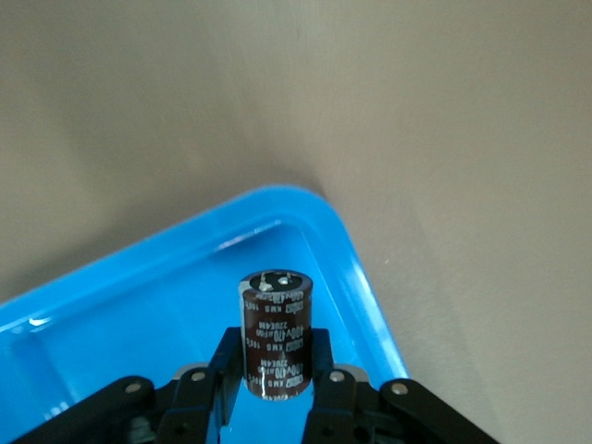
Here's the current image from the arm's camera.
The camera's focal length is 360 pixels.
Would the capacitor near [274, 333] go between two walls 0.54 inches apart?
no
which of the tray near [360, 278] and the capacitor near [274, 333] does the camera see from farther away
the tray
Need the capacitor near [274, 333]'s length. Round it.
about 5 centimetres
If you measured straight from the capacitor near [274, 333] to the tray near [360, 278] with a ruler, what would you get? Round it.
about 7 centimetres
